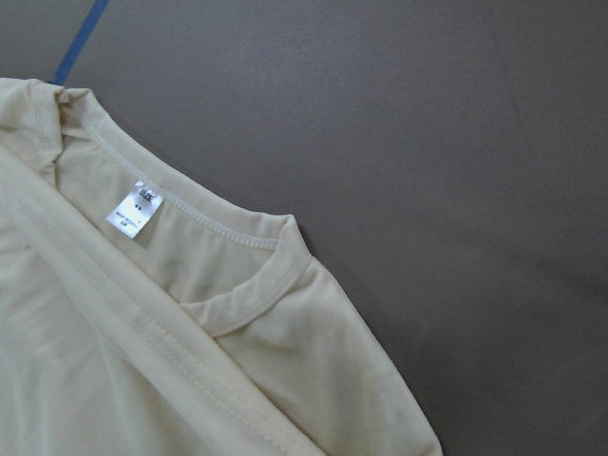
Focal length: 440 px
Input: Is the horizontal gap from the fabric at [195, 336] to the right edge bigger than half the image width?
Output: yes
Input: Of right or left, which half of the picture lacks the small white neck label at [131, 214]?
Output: right
